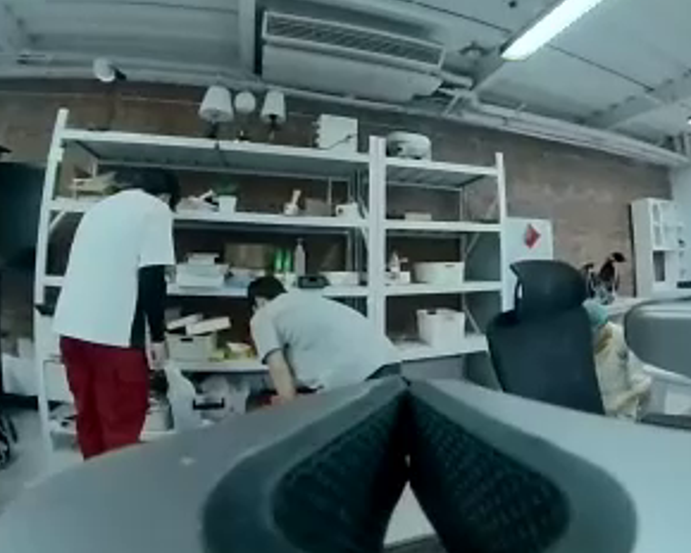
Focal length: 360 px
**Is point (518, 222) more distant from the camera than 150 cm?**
Yes.

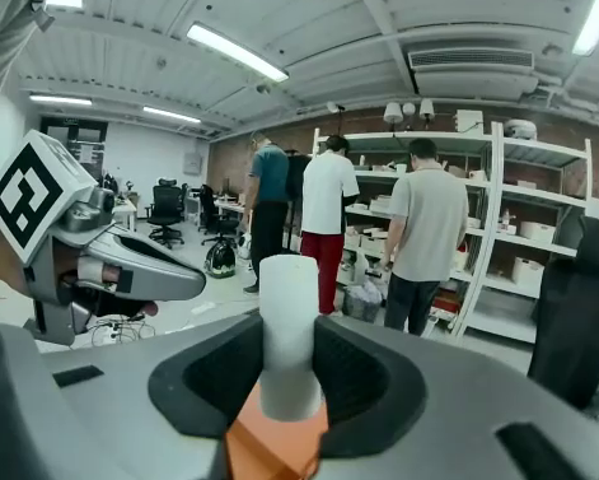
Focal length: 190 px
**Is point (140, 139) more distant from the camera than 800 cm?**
No.

